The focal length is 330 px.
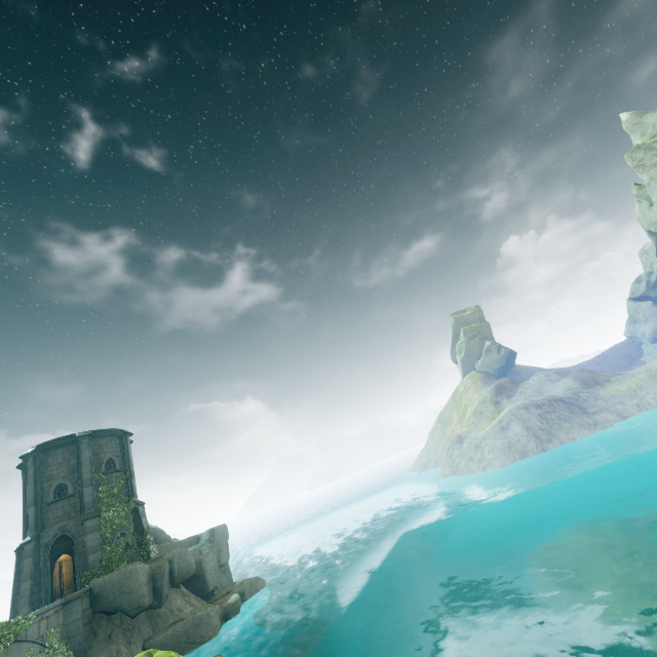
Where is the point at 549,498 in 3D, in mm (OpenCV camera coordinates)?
(17604, 13520, 26141)

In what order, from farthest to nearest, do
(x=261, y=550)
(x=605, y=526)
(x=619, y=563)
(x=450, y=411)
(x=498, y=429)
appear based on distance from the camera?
(x=261, y=550), (x=450, y=411), (x=498, y=429), (x=605, y=526), (x=619, y=563)

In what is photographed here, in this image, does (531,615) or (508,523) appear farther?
(508,523)

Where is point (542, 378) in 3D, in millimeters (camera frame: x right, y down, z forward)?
(27345, 6361, 41969)

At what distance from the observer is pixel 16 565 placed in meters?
21.9

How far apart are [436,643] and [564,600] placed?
10266 millimetres

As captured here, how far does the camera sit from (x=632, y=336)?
52156 millimetres

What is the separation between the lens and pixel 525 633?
20.0m

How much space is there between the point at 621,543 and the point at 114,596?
30598mm

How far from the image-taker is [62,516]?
2170cm

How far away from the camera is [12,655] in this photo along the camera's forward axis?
528 inches

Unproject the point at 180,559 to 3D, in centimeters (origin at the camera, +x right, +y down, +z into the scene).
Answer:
(-1063, 1659, 2355)

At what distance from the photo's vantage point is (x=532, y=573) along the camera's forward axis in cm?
2222

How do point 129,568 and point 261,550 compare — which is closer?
point 129,568

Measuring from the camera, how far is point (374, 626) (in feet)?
89.1

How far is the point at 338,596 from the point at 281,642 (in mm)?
10973

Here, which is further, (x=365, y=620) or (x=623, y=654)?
(x=365, y=620)

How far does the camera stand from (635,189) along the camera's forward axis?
157 ft

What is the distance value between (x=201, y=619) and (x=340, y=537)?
48.0 meters

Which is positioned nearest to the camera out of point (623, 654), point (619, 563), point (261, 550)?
point (623, 654)

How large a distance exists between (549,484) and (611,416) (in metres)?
10.7

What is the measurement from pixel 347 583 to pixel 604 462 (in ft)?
89.8

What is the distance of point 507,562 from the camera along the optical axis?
23906 mm
